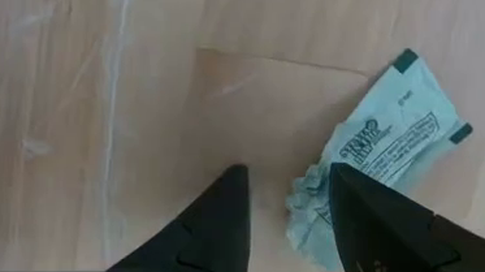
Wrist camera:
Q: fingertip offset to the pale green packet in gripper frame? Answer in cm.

2.9 cm to the right, 1.4 cm up and 0.1 cm back, relative to the hand.

